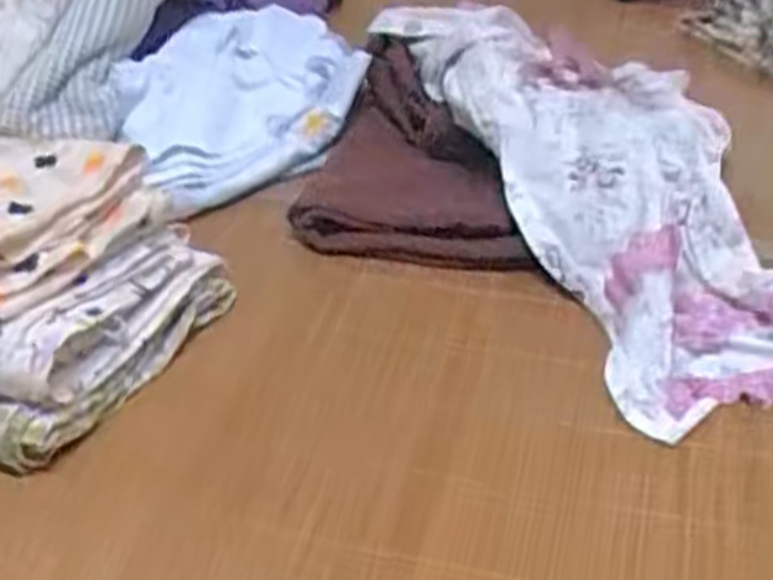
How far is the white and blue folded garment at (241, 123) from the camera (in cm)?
91.5
